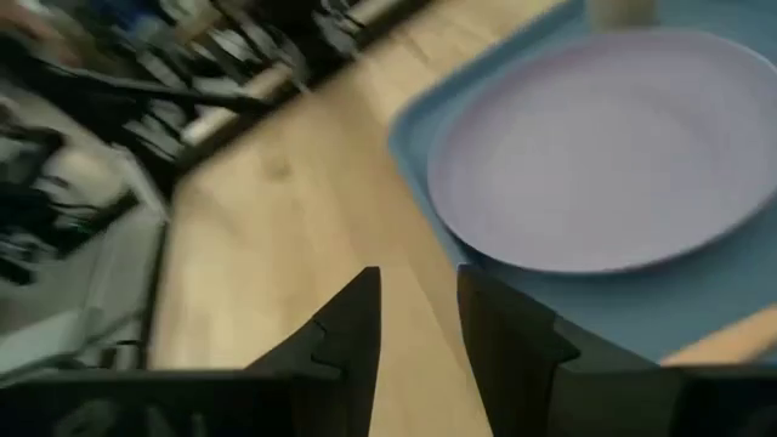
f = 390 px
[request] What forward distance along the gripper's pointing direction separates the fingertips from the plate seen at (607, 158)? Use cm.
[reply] about 23.4 centimetres
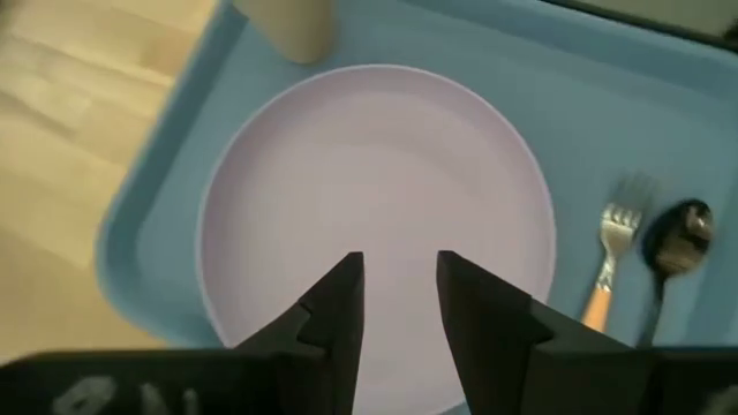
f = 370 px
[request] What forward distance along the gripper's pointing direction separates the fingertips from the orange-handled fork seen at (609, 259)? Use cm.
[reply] about 13.9 centimetres
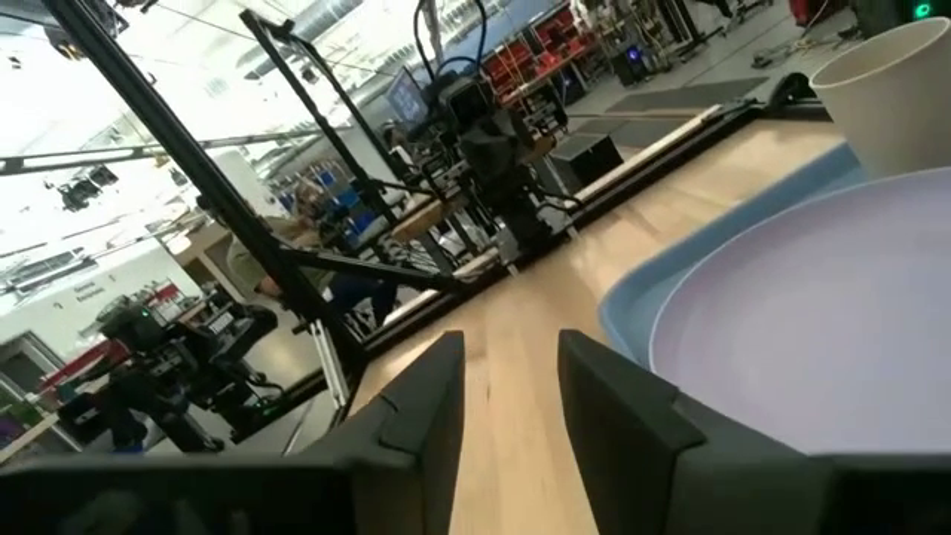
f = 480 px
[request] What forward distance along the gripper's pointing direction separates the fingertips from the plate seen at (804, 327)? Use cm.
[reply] about 19.9 centimetres
